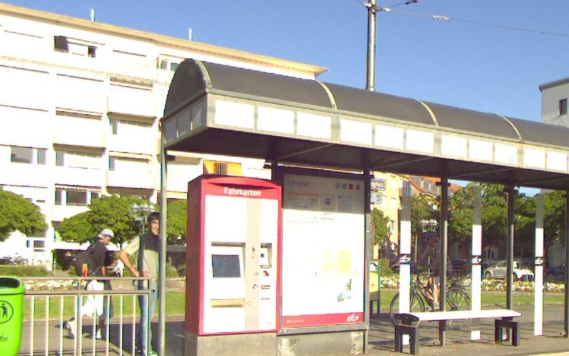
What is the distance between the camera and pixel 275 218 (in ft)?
22.8

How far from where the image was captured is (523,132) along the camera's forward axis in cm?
741

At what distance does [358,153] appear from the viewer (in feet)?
25.8

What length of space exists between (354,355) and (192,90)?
3.50 meters

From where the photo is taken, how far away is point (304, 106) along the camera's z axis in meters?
5.97

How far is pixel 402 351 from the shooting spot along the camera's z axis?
729cm

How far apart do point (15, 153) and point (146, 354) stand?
162 ft

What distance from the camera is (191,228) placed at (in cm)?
641

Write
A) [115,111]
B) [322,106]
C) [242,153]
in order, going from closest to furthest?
[322,106], [242,153], [115,111]

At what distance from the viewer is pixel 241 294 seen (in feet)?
21.0

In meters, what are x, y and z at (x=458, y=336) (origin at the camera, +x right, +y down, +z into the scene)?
(2.58, 2.24, 8.88)

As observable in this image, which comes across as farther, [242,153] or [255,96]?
[242,153]

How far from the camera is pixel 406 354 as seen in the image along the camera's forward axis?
7.20 m

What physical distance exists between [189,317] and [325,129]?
226 cm

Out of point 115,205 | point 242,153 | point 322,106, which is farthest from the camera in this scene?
point 115,205

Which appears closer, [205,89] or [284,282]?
[205,89]

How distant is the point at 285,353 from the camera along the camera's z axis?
7.15 m

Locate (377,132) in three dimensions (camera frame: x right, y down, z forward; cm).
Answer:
(95, -43, 637)

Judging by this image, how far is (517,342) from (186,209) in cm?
476

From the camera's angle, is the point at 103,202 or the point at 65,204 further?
the point at 65,204

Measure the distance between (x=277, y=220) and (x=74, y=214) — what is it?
3643 cm

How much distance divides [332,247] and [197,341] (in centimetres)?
214

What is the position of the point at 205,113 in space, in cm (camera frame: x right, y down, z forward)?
(-68, -53, 553)
